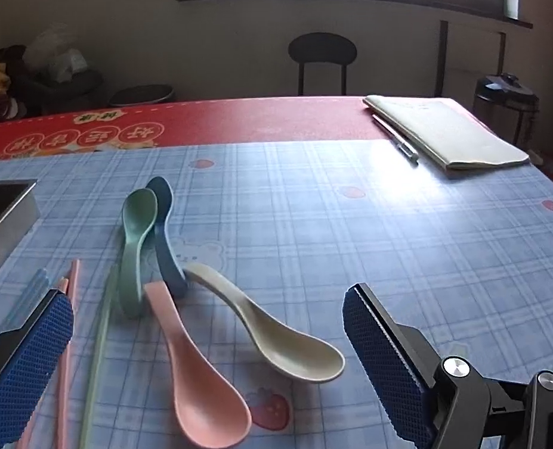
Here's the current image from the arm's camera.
- distance camera to the spot at (20, 62): 35.6 inches.
- depth of the spot at (287, 91): 52.2 inches.
- distance camera to the spot at (98, 27): 42.9 inches.
- the spot at (397, 13) depth estimate: 46.8 inches.
- the spot at (279, 334) distance from viewpoint: 8.8 inches.
- depth reading for the spot at (500, 188): 15.4 inches.
